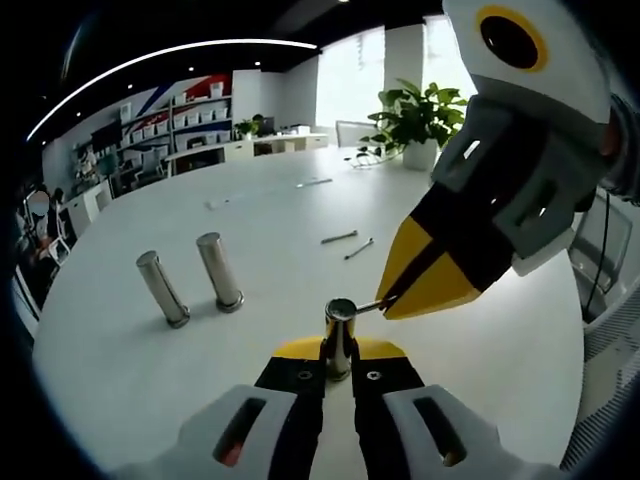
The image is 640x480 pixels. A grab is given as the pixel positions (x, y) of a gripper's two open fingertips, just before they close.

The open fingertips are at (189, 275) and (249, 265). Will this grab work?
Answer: Yes

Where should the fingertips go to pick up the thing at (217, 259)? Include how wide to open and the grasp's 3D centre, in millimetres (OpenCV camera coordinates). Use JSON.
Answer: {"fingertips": [[195, 281], [242, 264]], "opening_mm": 41, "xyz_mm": [-89, 22, 146]}

